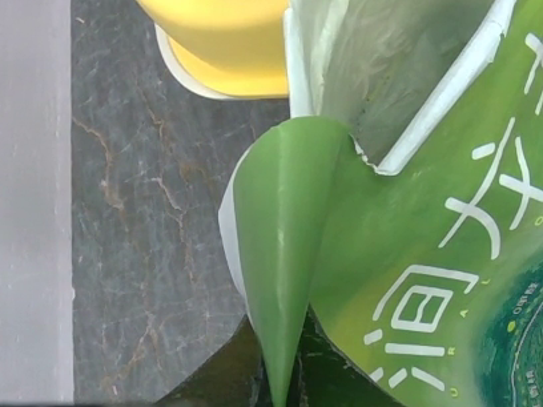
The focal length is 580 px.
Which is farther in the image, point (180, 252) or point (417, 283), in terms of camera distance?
point (180, 252)

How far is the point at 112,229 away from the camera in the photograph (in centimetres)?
51.8

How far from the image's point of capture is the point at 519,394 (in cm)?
22.1

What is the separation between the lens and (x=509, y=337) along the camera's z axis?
21.4 cm

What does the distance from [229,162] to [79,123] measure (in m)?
0.18

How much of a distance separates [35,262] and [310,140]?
1.560 feet

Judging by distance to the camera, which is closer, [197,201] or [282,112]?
[282,112]

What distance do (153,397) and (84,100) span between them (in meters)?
0.28

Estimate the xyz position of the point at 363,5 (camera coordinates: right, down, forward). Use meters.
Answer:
(0.028, -0.061, 0.178)

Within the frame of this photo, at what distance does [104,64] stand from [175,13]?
0.869 ft

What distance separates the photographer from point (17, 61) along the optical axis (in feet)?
1.71

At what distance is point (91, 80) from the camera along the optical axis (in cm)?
53.5

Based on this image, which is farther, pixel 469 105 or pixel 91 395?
pixel 91 395

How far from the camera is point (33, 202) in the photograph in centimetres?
52.8

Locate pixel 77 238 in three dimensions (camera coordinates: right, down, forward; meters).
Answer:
(-0.181, 0.033, 0.541)

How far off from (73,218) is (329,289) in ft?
1.47

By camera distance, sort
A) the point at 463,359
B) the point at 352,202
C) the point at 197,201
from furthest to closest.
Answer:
the point at 197,201 > the point at 463,359 > the point at 352,202

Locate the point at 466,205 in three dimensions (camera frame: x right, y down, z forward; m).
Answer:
(0.055, 0.001, 0.162)

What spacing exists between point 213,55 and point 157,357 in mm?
280

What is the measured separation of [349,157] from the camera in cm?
12.7

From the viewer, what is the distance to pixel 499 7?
13.7 centimetres

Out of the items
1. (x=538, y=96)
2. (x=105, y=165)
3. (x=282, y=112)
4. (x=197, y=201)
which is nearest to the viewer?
(x=538, y=96)

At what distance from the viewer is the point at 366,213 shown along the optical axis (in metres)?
0.14
